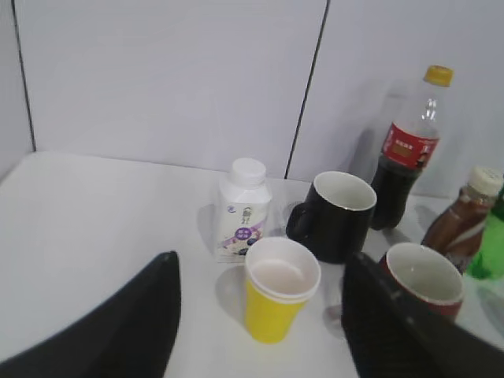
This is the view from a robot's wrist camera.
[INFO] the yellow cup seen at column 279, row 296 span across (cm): 6.5
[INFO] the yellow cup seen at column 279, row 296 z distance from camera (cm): 33.5
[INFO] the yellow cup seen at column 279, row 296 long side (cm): 9.8
